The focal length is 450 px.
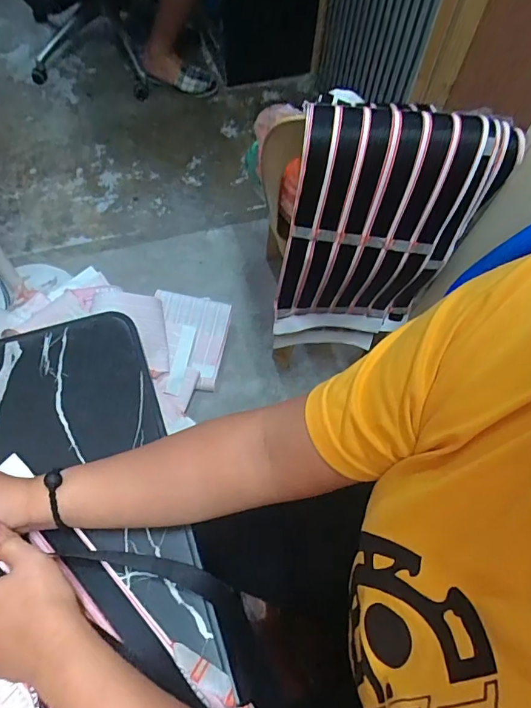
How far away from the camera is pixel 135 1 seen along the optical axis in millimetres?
1908

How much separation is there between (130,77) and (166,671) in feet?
6.563

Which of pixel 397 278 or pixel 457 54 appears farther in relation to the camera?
pixel 457 54

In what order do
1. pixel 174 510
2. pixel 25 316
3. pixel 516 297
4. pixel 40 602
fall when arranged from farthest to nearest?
pixel 25 316 → pixel 174 510 → pixel 40 602 → pixel 516 297

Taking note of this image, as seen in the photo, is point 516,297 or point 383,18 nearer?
point 516,297

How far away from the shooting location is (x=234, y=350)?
1252mm

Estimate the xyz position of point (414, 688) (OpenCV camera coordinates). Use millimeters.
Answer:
(93, 208, 263)

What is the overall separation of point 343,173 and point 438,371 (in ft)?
1.372

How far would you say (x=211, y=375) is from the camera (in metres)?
1.200

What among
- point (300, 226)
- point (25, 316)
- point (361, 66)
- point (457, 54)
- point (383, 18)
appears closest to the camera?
point (300, 226)

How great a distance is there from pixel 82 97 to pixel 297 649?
80.75 inches

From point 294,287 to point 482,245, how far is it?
0.945ft

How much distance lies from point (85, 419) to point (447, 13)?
4.109ft

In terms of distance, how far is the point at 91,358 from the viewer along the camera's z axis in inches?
19.72

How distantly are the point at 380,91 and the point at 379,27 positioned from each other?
0.706 ft

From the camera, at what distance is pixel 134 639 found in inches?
14.43

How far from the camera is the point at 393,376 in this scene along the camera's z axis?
30.7cm

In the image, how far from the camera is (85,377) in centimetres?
48.9

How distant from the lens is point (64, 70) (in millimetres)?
1893

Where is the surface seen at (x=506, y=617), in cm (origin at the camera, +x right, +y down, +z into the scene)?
(12.5, 13.7, 22.5)

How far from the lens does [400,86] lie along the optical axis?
1671 millimetres

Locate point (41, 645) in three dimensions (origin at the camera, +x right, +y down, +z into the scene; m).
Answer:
(-0.161, 0.209, 0.304)
